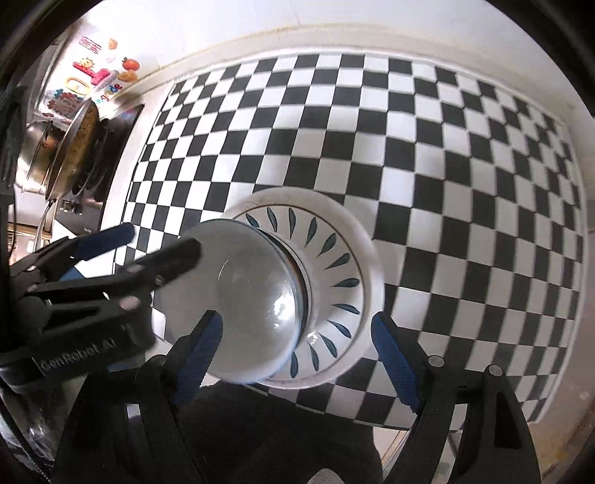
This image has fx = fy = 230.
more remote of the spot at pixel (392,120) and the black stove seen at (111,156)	black stove seen at (111,156)
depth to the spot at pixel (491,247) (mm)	182
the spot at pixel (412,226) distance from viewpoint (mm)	212
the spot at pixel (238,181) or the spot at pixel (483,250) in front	spot at pixel (483,250)
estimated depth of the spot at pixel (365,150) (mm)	231
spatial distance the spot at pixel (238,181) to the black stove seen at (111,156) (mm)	465
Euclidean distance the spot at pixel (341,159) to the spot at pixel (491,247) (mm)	197
